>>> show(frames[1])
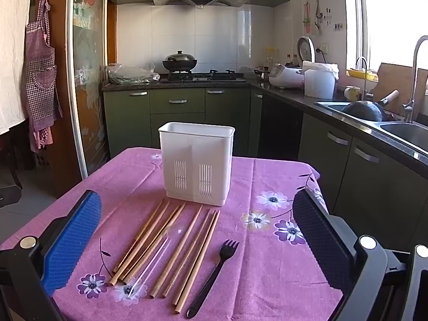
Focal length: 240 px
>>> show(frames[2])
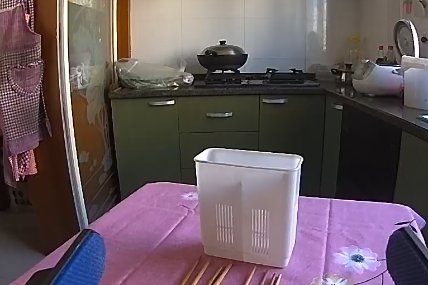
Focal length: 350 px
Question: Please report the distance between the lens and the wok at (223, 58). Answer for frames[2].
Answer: 208.9cm

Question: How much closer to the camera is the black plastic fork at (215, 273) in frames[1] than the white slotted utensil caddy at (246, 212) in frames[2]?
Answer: 16.6cm

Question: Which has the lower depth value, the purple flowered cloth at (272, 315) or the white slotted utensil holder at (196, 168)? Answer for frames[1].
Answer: the purple flowered cloth

